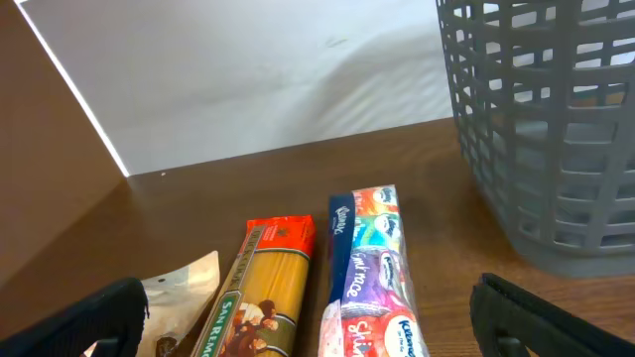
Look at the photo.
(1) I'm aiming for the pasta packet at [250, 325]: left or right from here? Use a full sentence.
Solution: In the photo, the pasta packet at [250, 325] is found to the left of the gripper.
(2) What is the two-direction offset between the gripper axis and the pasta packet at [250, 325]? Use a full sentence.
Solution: In the end effector's frame, pointing the fingers straight at the pasta packet at [250, 325] calls for a shift of 54 mm left and 149 mm down.
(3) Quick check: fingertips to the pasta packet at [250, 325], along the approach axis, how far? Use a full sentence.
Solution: To be level with the pasta packet at [250, 325], the gripper must still advance 111 mm.
